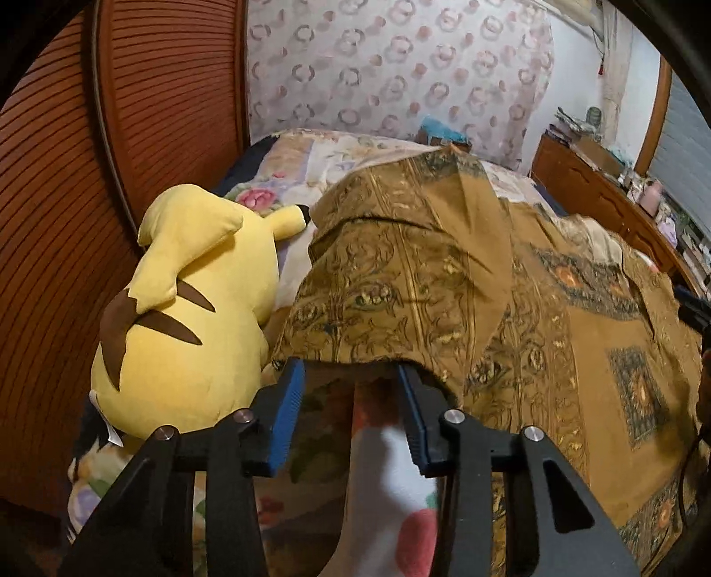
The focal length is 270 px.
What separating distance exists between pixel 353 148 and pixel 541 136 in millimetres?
1758

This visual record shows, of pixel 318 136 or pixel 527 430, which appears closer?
pixel 527 430

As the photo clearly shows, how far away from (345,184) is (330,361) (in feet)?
0.580

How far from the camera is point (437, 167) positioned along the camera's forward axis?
221 mm

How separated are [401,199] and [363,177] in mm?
53

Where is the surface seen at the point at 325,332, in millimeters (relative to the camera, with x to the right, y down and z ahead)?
(-11, 18, 142)

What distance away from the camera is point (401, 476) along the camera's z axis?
104 mm

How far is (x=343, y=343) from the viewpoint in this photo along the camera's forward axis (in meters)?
0.134

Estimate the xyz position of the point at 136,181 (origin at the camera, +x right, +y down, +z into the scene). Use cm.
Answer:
(-47.4, -26.4, 43.8)

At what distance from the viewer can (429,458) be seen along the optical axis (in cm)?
6.3

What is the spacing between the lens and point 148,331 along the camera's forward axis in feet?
0.716

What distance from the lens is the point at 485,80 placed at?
129.4cm

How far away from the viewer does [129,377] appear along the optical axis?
18.6 centimetres

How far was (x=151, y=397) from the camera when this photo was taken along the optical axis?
196 mm

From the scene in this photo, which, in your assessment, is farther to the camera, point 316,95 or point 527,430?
point 316,95

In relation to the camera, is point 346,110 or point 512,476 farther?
point 346,110

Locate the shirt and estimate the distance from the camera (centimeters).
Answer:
(445,284), 14.7 centimeters

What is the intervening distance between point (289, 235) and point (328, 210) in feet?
0.910
